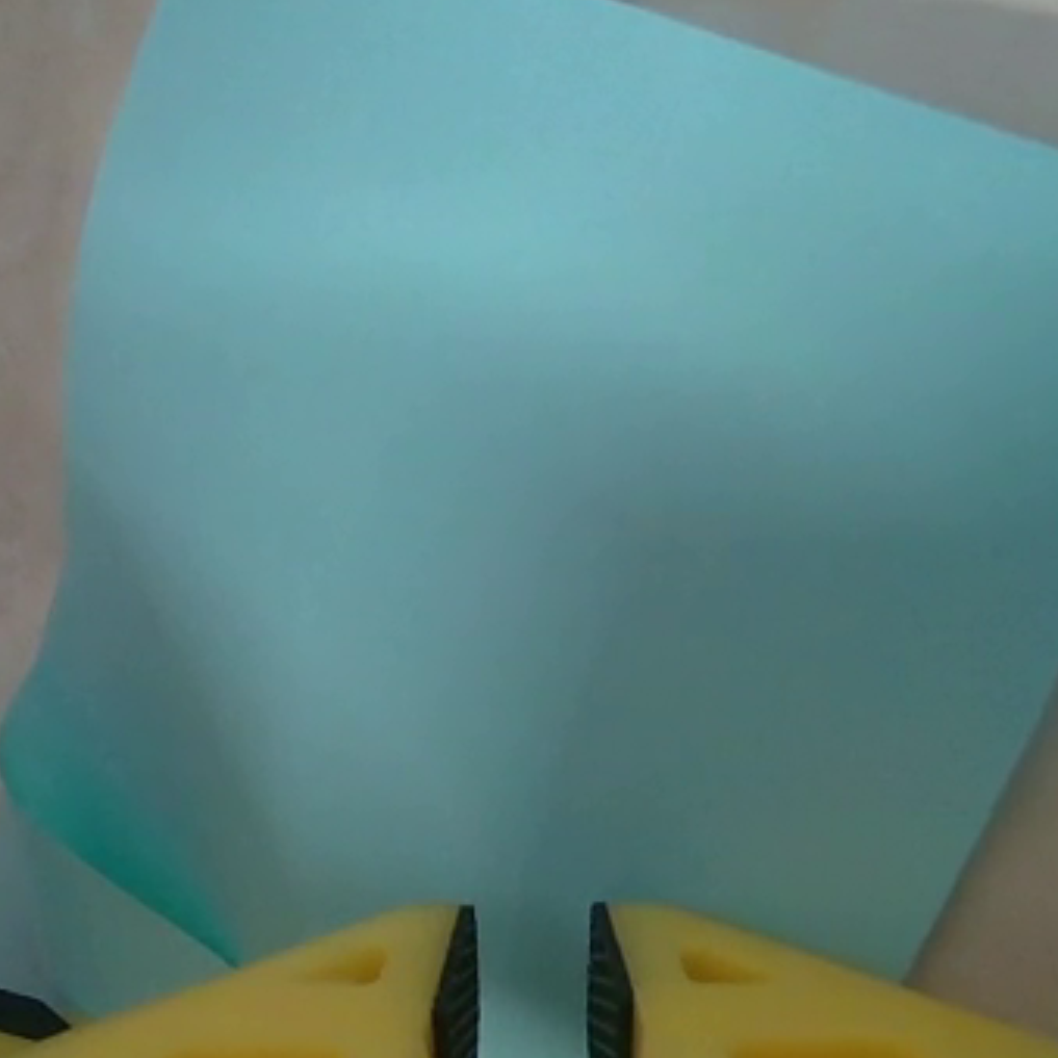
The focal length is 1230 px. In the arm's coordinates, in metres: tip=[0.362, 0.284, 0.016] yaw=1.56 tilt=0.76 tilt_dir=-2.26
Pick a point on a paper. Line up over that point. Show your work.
Paper: pixel (625, 432)
Going straight down, the gripper lands at: (583, 941)
Offset right in the image ≈ 0.006 m
Offset up in the image ≈ 0.041 m
Image right, in the arm's axes = (cos(yaw), sin(yaw)) = (cos(1.56), sin(1.56)) = (0.011, 1.000)
Image up, in the arm's axes = (-sin(yaw), cos(yaw)) = (-1.000, 0.011)
Move = offset right × image right + offset up × image up = 0.006 × (0.011, 1.000) + 0.041 × (-1.000, 0.011) = (-0.041, 0.006) m
Target = tip + move = (0.362, 0.284) + (-0.041, 0.006) = (0.321, 0.290) m
Distance to move = √((-0.041)² + 0.006²) = 0.041 m
Already lined up (within 0.02 m)? 0.041 ≥ 0.02, so no
